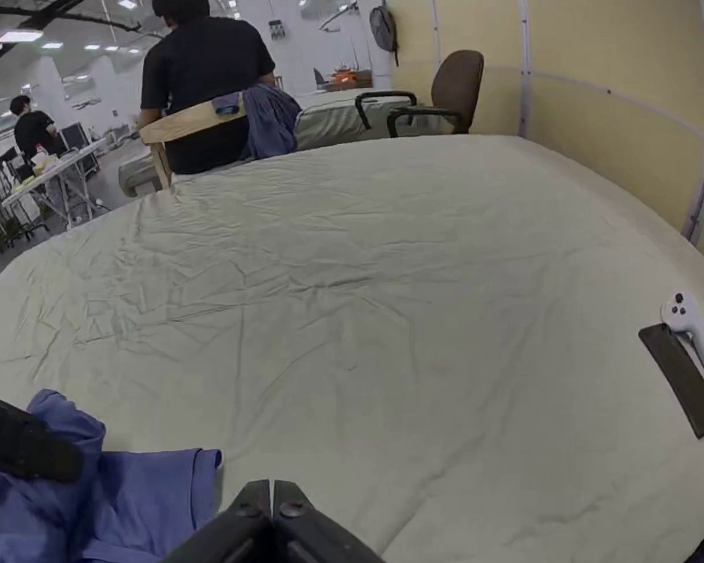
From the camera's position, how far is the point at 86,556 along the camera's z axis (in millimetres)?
131

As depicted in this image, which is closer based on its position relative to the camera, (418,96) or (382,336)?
(382,336)

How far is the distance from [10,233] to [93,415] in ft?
17.924

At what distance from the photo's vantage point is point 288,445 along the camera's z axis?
257 millimetres

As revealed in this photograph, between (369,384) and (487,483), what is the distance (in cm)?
14.2

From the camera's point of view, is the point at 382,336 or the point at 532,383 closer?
the point at 532,383

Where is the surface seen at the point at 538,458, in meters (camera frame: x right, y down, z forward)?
(0.170, 0.138, 0.232)

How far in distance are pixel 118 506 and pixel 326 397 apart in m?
0.216

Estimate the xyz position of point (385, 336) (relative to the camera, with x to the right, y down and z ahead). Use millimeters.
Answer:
(37, 58, 355)

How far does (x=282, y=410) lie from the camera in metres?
0.287

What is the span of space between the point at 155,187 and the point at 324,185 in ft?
5.761

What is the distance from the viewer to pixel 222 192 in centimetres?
78.8

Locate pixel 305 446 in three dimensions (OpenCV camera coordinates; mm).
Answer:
(-36, 141, 256)

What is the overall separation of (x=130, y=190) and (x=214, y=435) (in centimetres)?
221.7

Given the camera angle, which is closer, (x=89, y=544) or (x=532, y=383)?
(x=89, y=544)

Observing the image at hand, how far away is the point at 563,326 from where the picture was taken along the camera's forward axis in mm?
349

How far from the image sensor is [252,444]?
0.258 meters

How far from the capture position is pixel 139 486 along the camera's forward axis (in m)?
0.189

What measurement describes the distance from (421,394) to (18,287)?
3.383 feet

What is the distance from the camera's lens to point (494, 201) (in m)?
0.612

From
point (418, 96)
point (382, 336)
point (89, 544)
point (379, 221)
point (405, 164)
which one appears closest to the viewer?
point (89, 544)

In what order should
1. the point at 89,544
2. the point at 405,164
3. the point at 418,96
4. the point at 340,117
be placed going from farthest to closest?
the point at 418,96 > the point at 340,117 > the point at 405,164 > the point at 89,544

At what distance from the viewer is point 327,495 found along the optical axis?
0.220 m
